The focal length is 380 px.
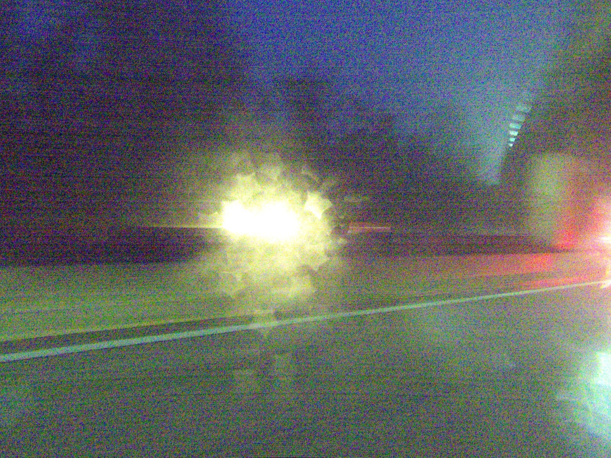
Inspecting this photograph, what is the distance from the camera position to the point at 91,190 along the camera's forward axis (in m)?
32.5

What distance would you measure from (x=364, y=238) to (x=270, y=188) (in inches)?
1364

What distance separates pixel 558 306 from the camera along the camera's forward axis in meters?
7.82

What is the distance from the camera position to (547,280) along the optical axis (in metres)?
11.6

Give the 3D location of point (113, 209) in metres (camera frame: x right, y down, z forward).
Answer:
(-16.56, -1.62, 31.87)

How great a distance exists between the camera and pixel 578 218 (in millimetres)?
16478

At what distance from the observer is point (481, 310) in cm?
736

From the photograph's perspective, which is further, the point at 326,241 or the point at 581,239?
the point at 581,239

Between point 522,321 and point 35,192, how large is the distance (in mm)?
37819

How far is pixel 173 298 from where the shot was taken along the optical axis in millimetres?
6077

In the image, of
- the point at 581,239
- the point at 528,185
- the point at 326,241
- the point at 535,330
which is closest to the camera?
the point at 535,330

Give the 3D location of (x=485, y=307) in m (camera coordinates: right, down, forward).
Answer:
(3.51, 1.47, 7.48)

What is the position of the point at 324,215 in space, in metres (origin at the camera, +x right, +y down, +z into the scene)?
(0.89, -0.66, 18.48)

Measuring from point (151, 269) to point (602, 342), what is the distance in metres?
6.59

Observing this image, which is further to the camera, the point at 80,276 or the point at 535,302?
the point at 535,302

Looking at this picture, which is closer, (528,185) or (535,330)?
(535,330)

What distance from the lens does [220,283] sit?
658cm

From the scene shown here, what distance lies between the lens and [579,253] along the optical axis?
14803 mm

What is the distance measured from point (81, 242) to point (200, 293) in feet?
9.55

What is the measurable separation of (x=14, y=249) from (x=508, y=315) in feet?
28.6

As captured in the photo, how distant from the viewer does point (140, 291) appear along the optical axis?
586cm

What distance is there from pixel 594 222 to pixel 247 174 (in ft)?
151

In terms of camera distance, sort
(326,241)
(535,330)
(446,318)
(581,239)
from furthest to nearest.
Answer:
(581,239) → (326,241) → (446,318) → (535,330)
